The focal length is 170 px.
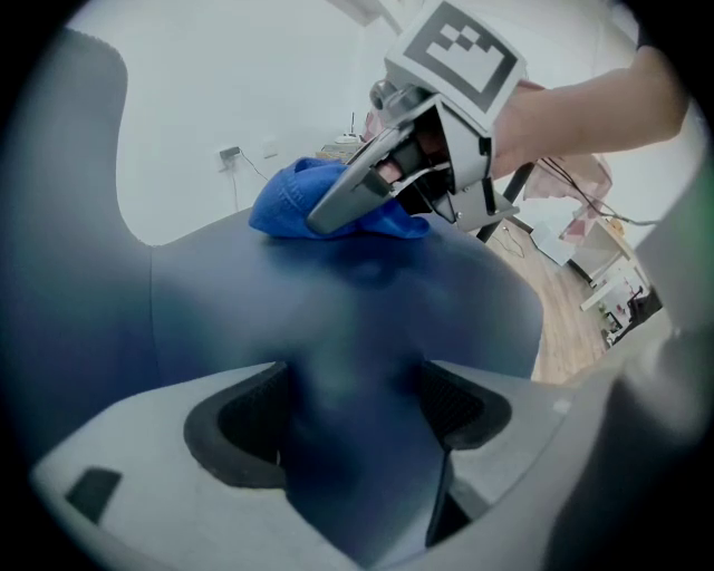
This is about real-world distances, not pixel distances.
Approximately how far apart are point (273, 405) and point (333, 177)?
6.20 inches

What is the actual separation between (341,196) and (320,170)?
0.134ft

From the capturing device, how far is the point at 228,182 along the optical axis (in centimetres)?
61.4

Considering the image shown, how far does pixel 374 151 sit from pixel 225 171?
878 mm

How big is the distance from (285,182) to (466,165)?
0.474 ft

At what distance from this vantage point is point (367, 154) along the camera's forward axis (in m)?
0.103

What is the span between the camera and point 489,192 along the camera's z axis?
0.118 metres

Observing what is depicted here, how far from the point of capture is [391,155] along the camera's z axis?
0.105 metres

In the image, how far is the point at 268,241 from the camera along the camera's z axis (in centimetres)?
16.4

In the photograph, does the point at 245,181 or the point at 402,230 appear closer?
the point at 402,230

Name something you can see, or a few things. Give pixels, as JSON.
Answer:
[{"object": "seat", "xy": [368, 311]}]

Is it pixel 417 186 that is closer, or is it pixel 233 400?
pixel 233 400

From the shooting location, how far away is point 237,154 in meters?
0.573

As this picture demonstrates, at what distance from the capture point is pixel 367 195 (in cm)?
11.9

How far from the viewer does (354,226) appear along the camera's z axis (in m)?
0.162

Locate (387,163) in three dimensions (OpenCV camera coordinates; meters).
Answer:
(0.023, -0.088, 0.110)

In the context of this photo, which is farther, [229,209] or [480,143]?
[229,209]

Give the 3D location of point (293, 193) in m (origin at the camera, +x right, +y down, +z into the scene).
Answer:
(-0.054, -0.075, 0.130)
